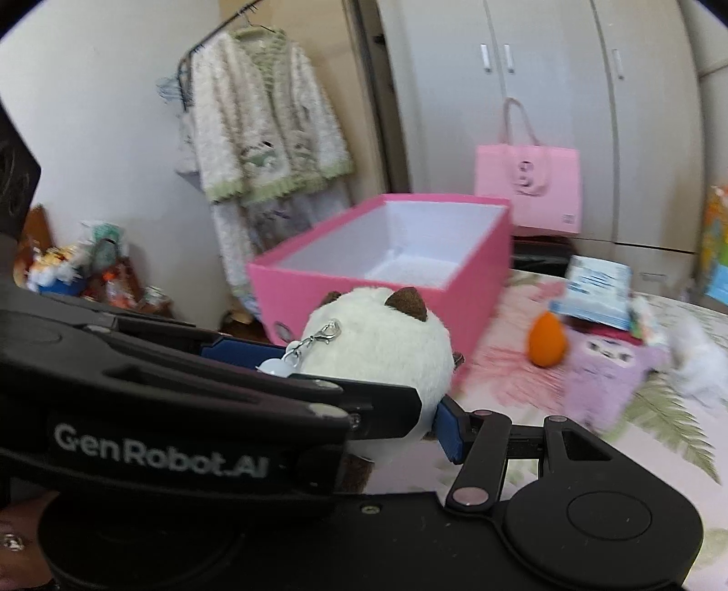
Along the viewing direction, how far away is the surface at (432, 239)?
Its depth is about 50.6 centimetres.

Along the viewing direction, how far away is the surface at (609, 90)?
Its depth is about 62.8 centimetres.

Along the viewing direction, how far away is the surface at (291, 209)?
Its depth is about 142.4 centimetres.

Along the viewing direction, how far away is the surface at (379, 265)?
Its depth is about 53.1 centimetres.

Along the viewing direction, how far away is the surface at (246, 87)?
Its depth is about 83.0 centimetres.

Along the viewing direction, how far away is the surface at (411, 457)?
Its depth is about 23.5 centimetres.

